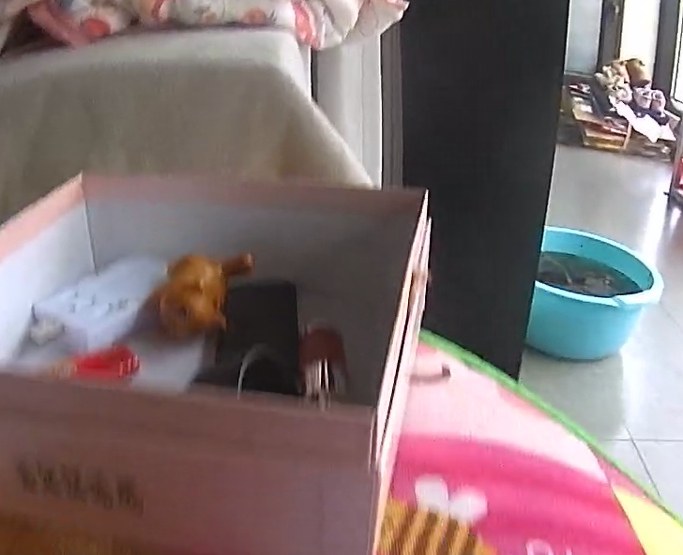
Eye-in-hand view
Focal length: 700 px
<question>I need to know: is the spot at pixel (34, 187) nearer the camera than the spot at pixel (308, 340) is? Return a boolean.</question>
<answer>False</answer>
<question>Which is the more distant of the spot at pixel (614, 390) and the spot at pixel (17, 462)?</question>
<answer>spot at pixel (614, 390)</answer>
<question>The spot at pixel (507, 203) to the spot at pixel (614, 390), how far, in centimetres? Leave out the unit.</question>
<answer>50.9</answer>
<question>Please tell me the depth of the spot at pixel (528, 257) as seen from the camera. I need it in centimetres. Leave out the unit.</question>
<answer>112.8</answer>
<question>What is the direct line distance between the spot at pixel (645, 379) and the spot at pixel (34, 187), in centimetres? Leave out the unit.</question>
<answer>127.1</answer>
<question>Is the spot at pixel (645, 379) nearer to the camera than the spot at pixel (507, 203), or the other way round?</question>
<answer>spot at pixel (507, 203)</answer>
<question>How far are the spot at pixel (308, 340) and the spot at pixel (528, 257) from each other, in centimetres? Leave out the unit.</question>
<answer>87.6</answer>
